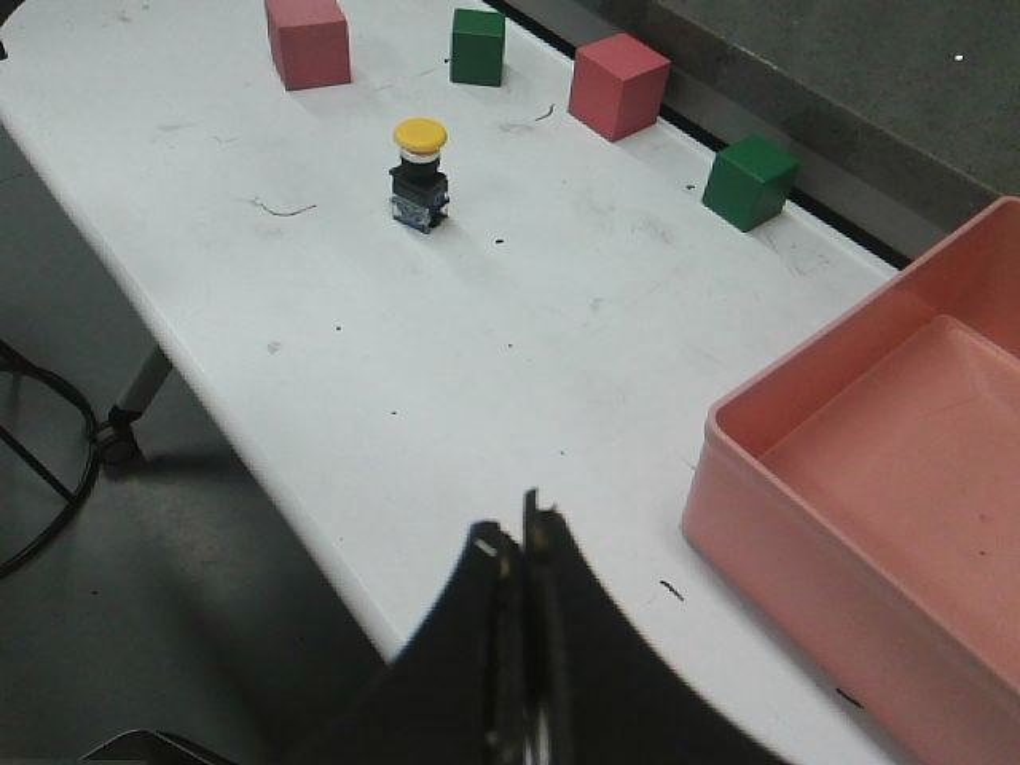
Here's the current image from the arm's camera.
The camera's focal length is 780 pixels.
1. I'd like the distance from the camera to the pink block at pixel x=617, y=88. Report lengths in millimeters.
Roughly 662 mm.
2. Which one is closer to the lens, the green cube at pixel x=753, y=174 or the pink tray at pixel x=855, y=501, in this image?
The pink tray, it seems.
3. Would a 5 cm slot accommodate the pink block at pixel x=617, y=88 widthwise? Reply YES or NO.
NO
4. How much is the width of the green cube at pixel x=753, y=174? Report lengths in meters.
I'd estimate 0.064 m.
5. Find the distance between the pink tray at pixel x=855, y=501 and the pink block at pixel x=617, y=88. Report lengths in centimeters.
~38.6 cm
